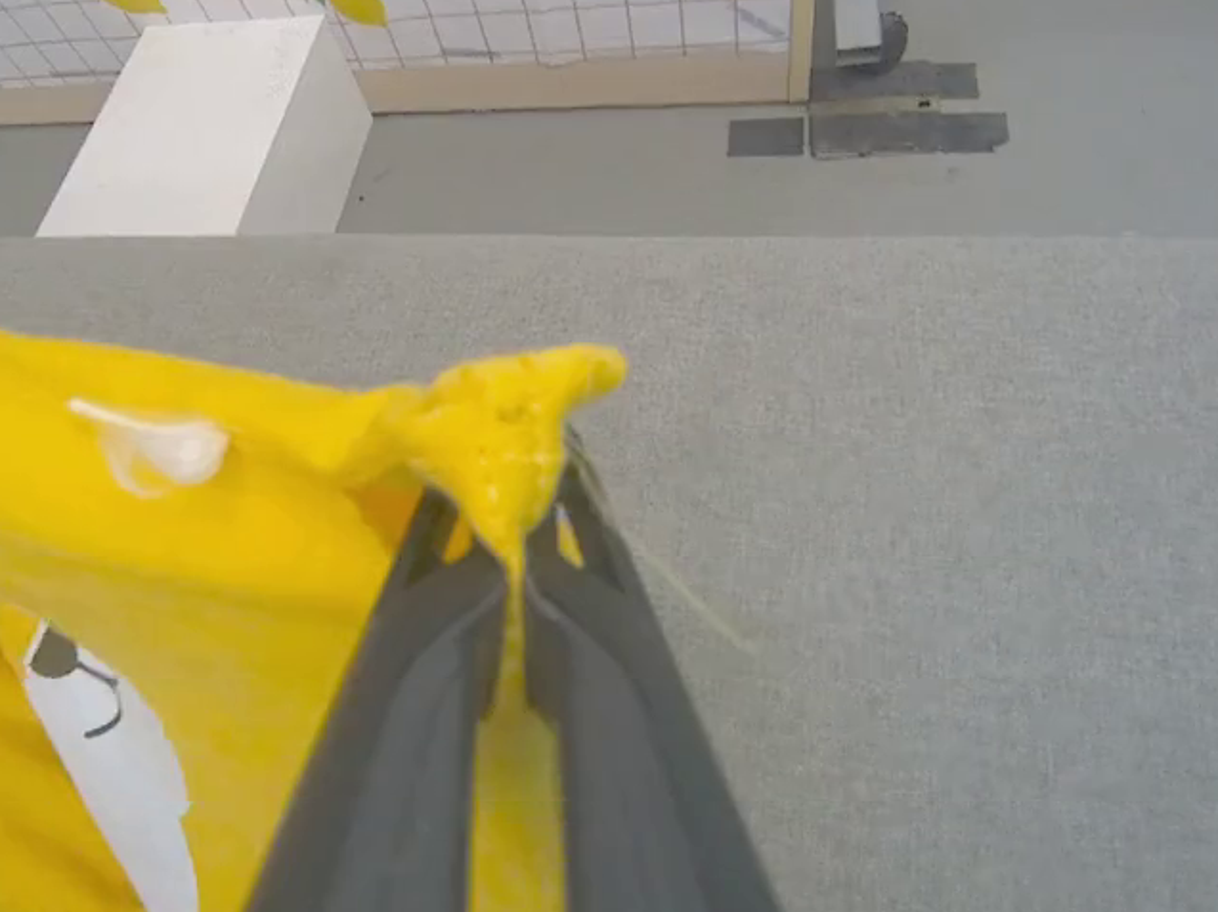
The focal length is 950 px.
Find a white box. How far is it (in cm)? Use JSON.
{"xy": [213, 129], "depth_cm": 93.8}
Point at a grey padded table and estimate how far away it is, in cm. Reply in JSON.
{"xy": [1073, 587], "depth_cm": 31.8}
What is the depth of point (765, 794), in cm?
30.5
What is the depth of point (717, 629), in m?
0.337
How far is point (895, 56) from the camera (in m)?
0.922
